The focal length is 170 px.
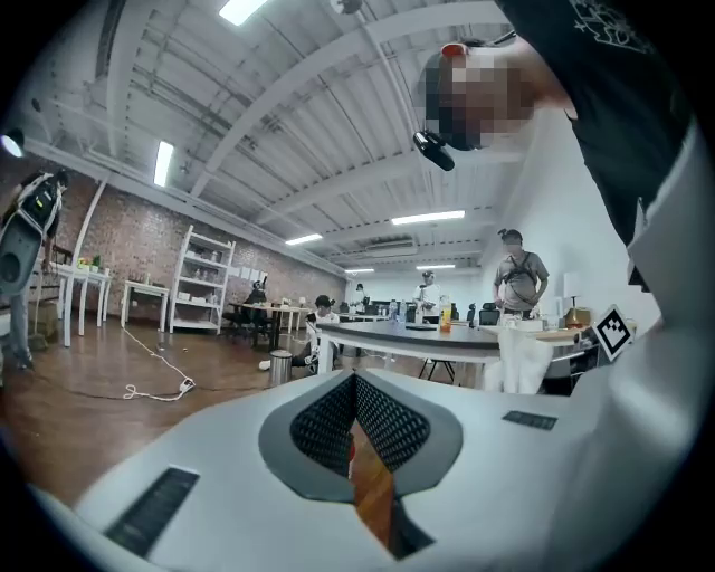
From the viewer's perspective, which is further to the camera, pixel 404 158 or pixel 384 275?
pixel 384 275

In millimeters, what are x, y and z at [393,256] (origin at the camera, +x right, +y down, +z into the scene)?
(1124, -841, 4878)

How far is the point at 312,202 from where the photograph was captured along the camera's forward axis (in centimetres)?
273.7

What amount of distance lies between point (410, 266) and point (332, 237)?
245.6cm

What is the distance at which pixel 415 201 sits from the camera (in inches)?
114.09

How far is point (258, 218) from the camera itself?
11.245ft

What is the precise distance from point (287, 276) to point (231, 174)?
3156 mm

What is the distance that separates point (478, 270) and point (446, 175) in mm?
3447

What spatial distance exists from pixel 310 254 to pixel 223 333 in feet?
10.92

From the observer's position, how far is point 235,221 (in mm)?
3301

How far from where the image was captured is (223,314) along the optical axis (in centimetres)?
261.5

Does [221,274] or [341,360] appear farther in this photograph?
[221,274]

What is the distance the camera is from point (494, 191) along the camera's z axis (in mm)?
2178

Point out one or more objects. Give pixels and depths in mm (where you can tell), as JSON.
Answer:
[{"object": "brick wall", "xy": [134, 251]}, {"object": "small bin", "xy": [279, 365], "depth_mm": 1491}]

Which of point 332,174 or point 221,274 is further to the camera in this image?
point 221,274

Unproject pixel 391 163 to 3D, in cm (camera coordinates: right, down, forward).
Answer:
(48.2, -163.6, 196.5)

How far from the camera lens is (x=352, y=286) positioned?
224.89 inches

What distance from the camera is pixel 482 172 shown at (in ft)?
6.19
